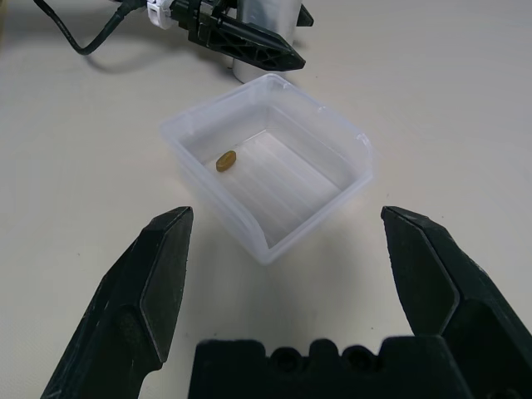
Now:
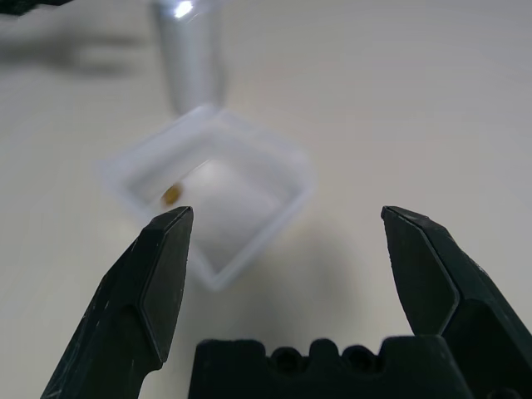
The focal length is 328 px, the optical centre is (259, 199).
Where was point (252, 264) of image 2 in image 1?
[303, 244]
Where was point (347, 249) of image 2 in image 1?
hidden
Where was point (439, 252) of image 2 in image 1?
on the gripper
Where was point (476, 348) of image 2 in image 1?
on the gripper
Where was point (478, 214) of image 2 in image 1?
out of view
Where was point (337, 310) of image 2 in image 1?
[386, 304]
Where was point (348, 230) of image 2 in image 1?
hidden
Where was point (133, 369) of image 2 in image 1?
on the gripper
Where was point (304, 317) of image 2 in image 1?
[352, 306]
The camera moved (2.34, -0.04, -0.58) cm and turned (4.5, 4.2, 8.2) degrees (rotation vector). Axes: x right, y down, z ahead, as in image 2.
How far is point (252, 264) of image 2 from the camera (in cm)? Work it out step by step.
Match in image 1: (303, 244)
Lens distortion: small
With the camera's turn undone = (303, 244) rotated by (-4.5, -4.2, -8.2) degrees = (287, 265)
Parallax in x = 287 − 252 = 35 px
Pixels from centre = 287 − 259 = 28 px
Depth = (focal length × move right − pixels from centre × move ahead) / parallax = (328 × 2.34 − 28 × (-0.58)) / 35 = (767.52 − (-16.24)) / 35 = 783.76 / 35 = 22.4 cm
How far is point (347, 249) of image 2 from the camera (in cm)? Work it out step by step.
Match in image 1: hidden, so can't triangulate
Estimated depth ≈ 23.1 cm
